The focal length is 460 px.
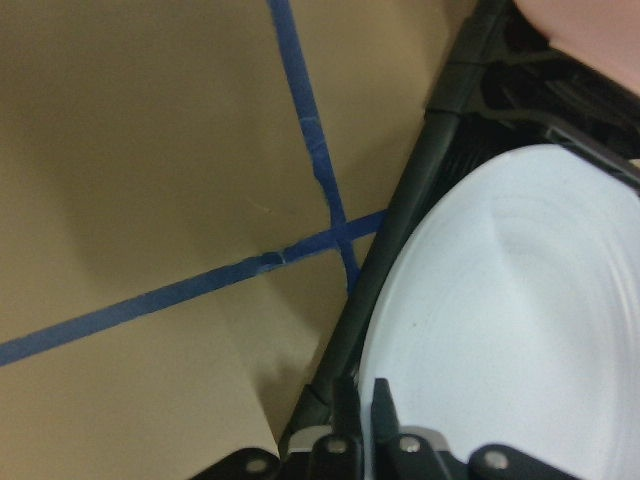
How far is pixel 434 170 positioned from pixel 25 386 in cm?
20.9

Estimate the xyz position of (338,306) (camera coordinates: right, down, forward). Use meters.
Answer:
(0.008, 0.033, 0.239)

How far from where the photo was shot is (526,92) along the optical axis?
20.2 centimetres

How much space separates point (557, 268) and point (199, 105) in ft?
0.590

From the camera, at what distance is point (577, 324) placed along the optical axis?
0.229 metres

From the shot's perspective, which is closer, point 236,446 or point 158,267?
point 158,267

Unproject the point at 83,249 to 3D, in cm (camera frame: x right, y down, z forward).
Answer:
(-10.3, 0.3, 20.0)

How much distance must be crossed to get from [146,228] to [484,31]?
17.6 centimetres

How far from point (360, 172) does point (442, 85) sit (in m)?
0.056

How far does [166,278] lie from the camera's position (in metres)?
0.213

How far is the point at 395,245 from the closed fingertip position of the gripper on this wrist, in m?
0.084

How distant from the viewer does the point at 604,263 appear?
0.730ft

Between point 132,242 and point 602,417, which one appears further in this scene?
point 602,417

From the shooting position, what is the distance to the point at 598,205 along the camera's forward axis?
0.692ft

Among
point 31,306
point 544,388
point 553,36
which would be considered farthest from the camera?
point 544,388

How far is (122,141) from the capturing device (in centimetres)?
19.5

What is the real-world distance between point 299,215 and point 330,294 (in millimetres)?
44

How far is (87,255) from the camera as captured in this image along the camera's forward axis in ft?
0.660

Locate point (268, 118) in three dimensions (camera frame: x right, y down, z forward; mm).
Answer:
(-25, -56, 210)

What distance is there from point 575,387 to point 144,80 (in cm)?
24.7

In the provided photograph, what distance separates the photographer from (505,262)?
0.679 feet

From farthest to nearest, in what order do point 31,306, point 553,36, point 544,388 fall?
point 544,388
point 31,306
point 553,36

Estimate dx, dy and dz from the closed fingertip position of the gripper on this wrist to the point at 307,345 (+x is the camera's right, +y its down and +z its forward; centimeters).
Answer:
(-2.0, -0.4, 7.8)

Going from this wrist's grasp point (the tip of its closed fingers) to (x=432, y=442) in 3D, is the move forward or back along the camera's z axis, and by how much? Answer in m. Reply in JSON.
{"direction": "back", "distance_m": 0.039}

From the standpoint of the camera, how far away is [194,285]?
0.711 feet

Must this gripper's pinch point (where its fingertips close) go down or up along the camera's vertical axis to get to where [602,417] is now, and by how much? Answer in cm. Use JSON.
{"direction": "down", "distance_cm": 3.0}

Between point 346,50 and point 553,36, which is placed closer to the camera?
point 553,36
